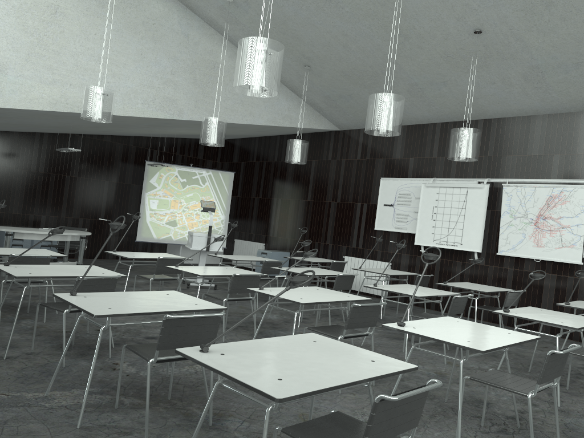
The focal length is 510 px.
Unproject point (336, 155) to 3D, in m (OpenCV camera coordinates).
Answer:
(0.93, -1.31, 10.50)

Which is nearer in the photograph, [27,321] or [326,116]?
[27,321]

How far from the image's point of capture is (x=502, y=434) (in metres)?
3.39

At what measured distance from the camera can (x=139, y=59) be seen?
7.38 metres

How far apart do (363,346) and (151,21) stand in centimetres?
555

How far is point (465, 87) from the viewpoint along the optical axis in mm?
7608

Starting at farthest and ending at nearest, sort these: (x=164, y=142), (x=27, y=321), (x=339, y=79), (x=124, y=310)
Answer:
(x=164, y=142)
(x=339, y=79)
(x=27, y=321)
(x=124, y=310)

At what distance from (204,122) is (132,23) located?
6.03 ft

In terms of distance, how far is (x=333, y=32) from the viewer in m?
7.34

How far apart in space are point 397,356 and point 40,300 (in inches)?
163

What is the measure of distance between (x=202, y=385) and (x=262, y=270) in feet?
11.1

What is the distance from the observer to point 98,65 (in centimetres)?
696

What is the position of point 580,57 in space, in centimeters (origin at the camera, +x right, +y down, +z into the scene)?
(355, -198, 622)

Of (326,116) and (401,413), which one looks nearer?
(401,413)

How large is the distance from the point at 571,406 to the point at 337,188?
22.1 ft

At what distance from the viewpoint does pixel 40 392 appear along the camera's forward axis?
3310mm

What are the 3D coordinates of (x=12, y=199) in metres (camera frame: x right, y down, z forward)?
(-5.50, -0.39, 9.95)

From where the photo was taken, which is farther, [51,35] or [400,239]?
[400,239]

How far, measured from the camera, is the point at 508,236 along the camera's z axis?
7.72m

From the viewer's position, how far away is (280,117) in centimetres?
933

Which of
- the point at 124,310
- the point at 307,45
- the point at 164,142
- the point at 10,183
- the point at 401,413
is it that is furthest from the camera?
the point at 164,142

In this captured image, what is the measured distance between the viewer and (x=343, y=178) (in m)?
10.3

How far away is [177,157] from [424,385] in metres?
11.1
